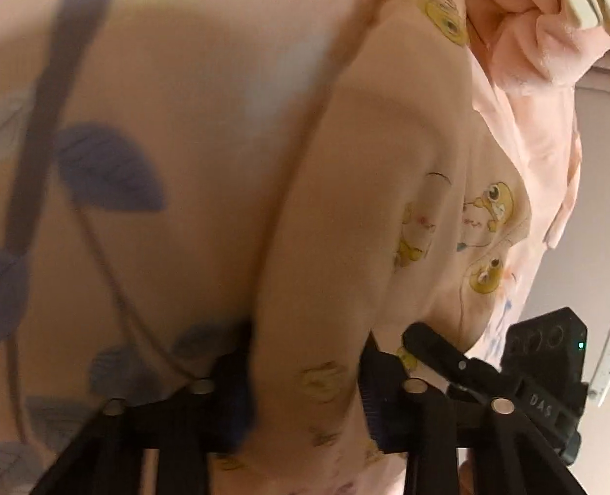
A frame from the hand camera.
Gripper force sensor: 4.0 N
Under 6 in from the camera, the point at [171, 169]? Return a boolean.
true
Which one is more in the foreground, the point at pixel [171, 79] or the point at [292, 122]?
point at pixel [171, 79]
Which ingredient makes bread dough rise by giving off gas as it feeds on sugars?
Yeast
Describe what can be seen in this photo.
Soft peach-pink fabric fills most of the view, with bluish-grey leaves printed on the left part and small yellow cartoon figures on the part to the right. Black gripper fingers reach in from the bottom edge, close to the fabric. At the lower right is a black device with a small green light, in front of a plain pale surface.
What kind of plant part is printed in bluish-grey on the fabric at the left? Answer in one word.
Leaves
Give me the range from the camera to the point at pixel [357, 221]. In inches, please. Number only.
4
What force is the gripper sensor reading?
4.0 N
